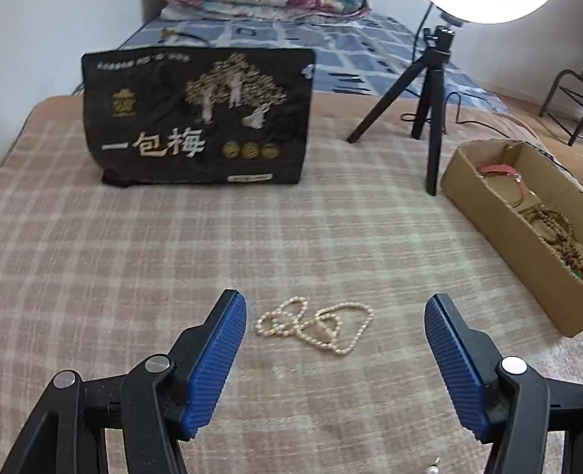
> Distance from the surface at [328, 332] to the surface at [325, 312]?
~0.019 m
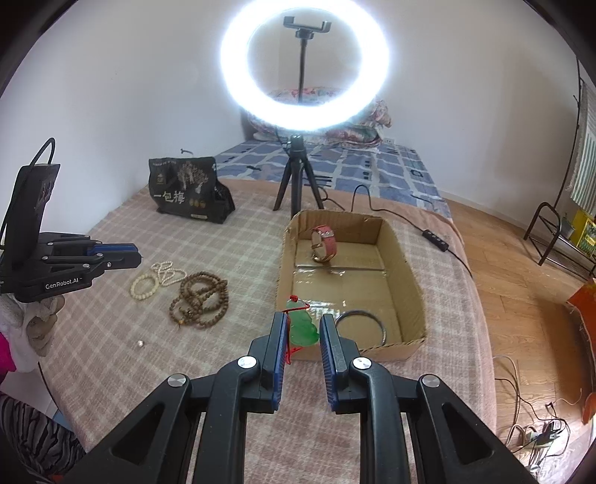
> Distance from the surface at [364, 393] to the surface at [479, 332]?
~0.354 m
